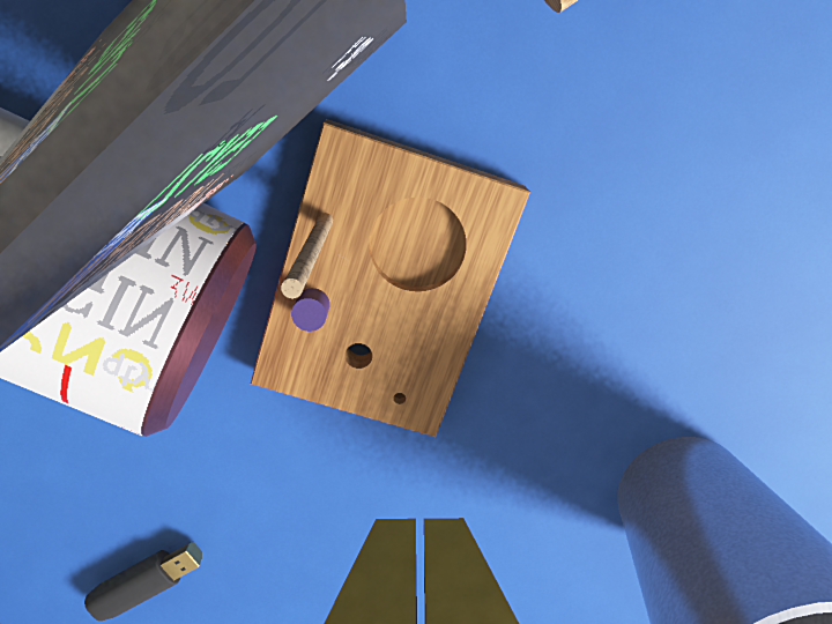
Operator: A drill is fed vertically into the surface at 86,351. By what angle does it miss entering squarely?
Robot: ~2°
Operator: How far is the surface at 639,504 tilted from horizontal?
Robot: ~84°
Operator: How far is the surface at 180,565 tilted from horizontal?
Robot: ~0°
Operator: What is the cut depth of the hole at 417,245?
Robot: ~0.5 cm
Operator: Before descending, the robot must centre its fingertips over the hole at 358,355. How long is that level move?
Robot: ~2.5 cm
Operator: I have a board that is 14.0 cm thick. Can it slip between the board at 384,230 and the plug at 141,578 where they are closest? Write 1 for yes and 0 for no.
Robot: 0
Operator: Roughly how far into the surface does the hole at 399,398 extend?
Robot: ~0.4 cm
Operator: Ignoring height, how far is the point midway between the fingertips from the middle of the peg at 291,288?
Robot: ~3.8 cm
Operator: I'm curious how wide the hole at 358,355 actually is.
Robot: ~0.9 cm
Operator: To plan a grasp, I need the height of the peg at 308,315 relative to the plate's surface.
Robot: ~1.0 cm
